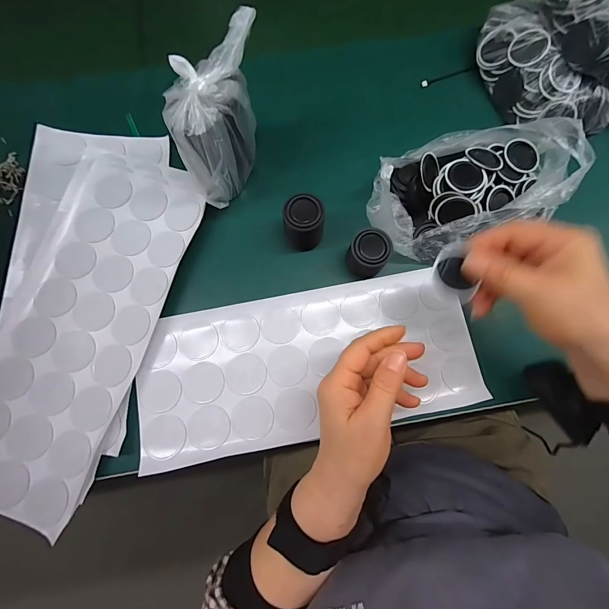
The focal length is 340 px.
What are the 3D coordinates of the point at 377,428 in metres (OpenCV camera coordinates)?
(0.051, 0.085, 0.236)

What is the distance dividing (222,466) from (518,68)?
97.8 centimetres

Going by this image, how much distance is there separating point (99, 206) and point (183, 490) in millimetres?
702

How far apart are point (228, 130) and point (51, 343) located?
26.5 centimetres

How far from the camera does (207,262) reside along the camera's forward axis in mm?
349

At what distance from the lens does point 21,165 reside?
378 millimetres

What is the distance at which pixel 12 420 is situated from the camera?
1.076ft

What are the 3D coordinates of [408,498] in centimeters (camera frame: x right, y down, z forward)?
(11.3, 20.6, 36.6)

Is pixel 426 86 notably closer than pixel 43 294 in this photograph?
No

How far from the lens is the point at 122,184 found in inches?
14.56

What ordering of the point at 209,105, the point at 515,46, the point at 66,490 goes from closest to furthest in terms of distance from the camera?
the point at 209,105 < the point at 66,490 < the point at 515,46

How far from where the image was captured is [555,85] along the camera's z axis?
337 mm

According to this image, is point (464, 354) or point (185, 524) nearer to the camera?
point (464, 354)

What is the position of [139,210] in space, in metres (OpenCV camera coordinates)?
(-0.176, -0.103, 0.366)

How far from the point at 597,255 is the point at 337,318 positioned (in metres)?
0.211

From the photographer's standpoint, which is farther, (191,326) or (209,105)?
(191,326)

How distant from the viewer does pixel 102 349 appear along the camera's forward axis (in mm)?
338

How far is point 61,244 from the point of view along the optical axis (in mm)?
357

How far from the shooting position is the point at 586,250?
0.215 meters

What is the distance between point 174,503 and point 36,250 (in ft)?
2.190

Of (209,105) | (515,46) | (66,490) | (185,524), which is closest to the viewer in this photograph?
(209,105)

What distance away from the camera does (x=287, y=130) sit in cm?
37.7

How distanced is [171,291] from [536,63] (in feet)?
1.481
